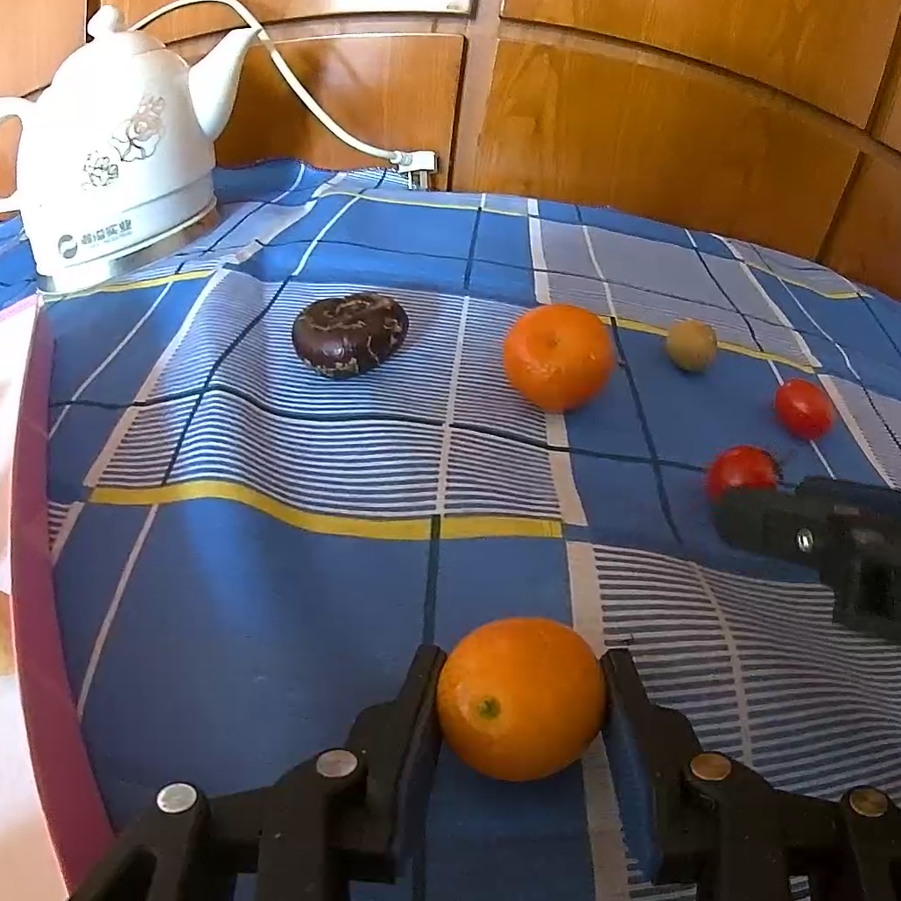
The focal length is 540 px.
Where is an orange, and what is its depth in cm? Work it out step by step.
Position in the image: (522, 695)
Opposite edges: (436, 699), (605, 699)
Span in the image = 605 - 436 = 169 px
True span: about 3.3 cm
Depth = focal length * true span / span in the image = 540 * 3.3 / 169 = 10.5 cm
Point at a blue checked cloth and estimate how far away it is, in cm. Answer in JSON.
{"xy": [263, 529], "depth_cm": 14.2}
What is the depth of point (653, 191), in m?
0.420
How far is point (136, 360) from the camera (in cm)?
19.0
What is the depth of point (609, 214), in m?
0.389
